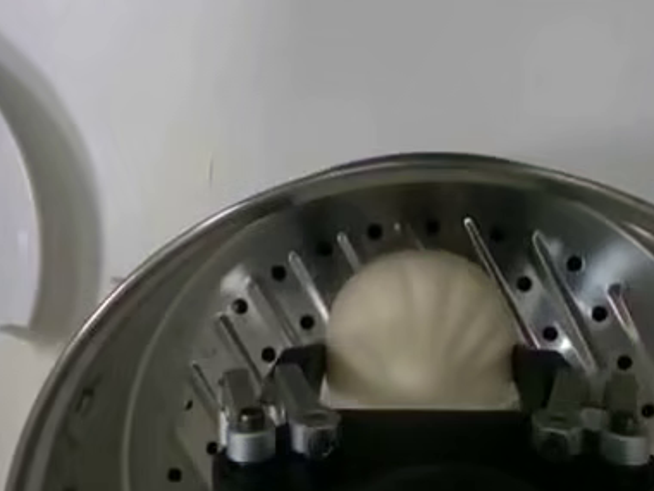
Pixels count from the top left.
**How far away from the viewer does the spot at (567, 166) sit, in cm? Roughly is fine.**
36 centimeters

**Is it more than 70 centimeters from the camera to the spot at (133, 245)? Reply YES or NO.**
NO

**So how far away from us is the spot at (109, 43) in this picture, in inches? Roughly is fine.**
15 inches

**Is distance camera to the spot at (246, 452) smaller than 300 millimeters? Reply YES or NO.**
YES

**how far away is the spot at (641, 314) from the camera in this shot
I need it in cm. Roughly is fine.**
23 centimeters

